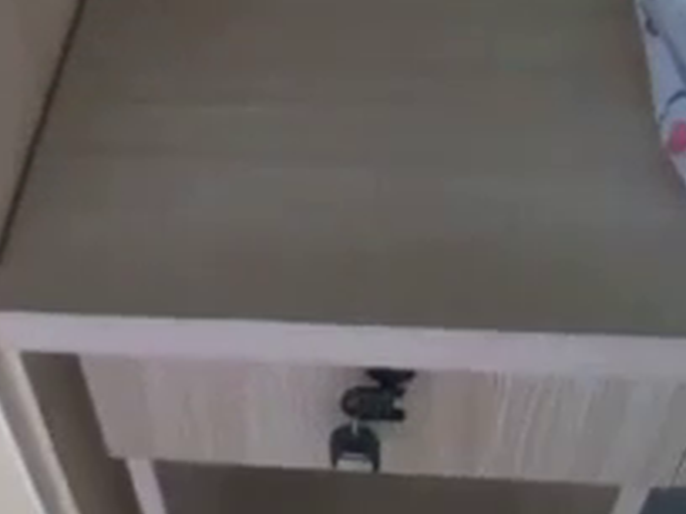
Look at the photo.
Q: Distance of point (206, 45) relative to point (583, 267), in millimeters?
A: around 215 mm
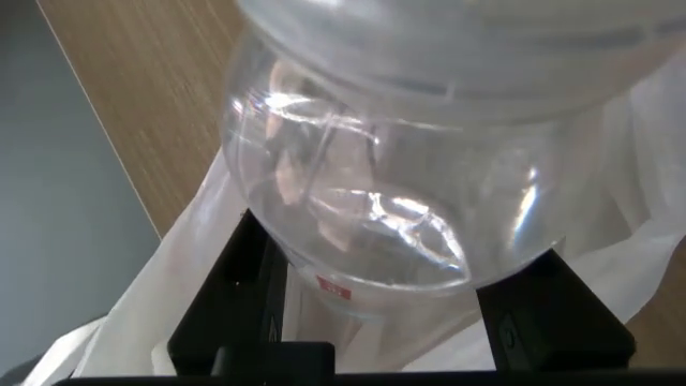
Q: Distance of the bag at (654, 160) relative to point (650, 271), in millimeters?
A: around 90 mm
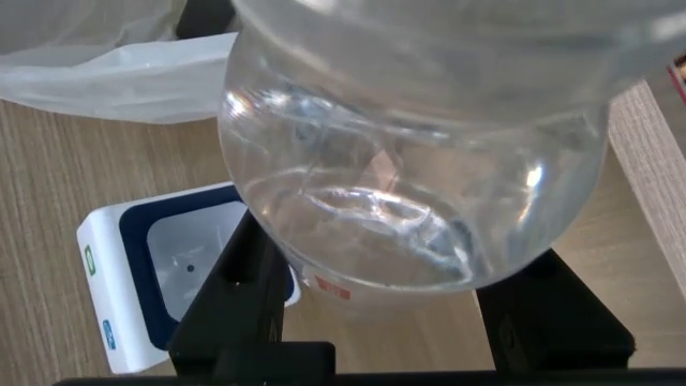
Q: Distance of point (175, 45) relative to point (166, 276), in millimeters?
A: around 177 mm
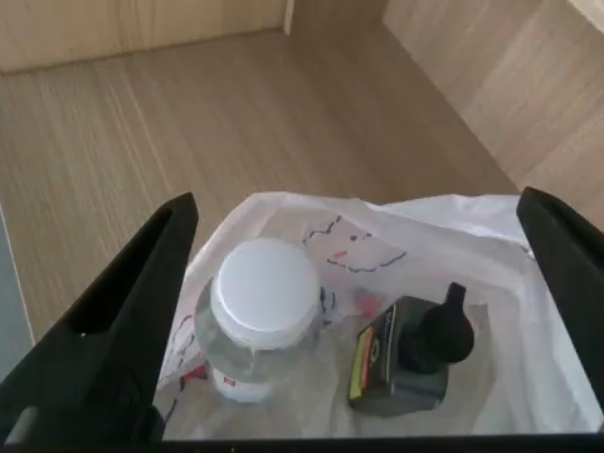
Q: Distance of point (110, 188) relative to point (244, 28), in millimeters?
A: around 255 mm
